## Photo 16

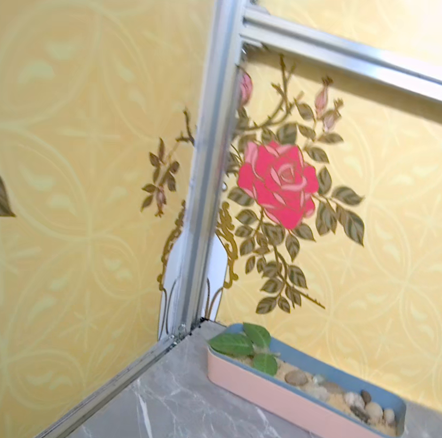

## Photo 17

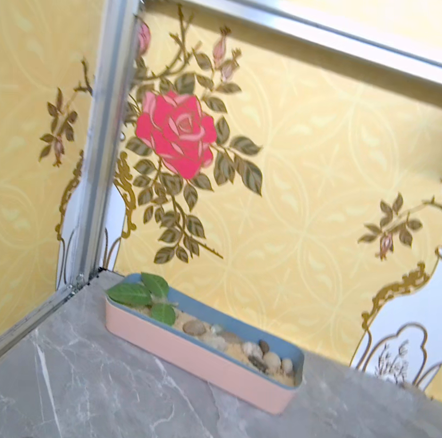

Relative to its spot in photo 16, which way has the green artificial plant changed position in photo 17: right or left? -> left
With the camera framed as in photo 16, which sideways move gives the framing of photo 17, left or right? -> right
